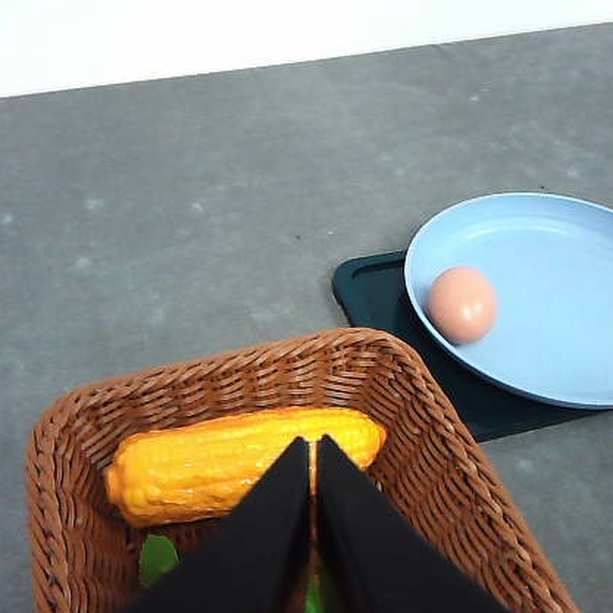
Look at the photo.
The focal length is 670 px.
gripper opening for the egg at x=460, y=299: 44 mm.
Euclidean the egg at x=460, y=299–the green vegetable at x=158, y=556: 246 mm.
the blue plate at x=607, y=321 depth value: 469 mm.
